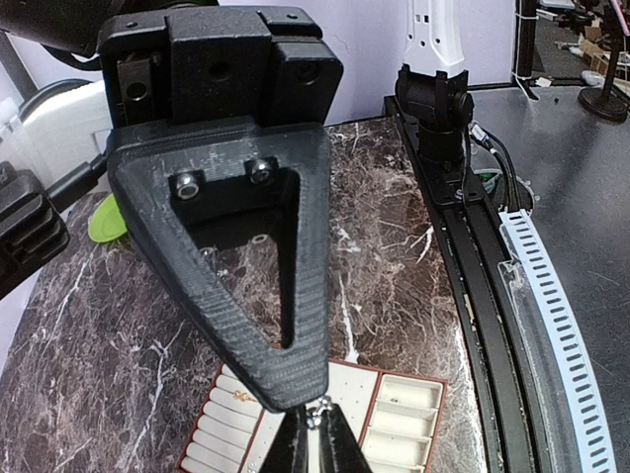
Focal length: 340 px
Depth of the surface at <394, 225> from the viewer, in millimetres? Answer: Somewhere near 409 millimetres.
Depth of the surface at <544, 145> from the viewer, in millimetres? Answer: Somewhere near 438 millimetres.
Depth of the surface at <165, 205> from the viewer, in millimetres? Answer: Somewhere near 78 millimetres.
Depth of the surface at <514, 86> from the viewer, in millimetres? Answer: Somewhere near 564 millimetres.
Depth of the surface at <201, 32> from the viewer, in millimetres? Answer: Somewhere near 67 millimetres.
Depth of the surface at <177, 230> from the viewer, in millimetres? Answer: Somewhere near 78 millimetres.
